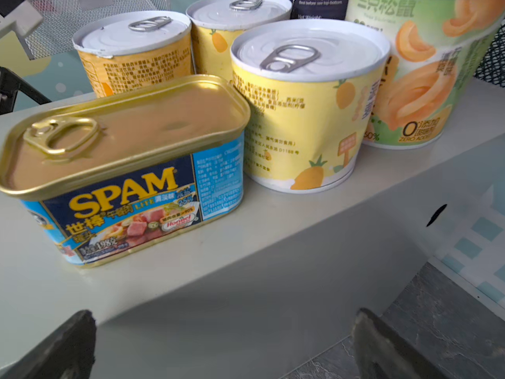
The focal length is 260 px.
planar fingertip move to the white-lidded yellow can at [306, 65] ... right by 3.9 cm and up by 7.7 cm
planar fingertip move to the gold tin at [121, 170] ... left by 3.7 cm and up by 4.6 cm
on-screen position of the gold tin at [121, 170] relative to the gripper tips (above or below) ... above
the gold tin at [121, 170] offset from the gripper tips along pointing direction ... 2.8 cm
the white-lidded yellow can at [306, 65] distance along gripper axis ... 6.5 cm
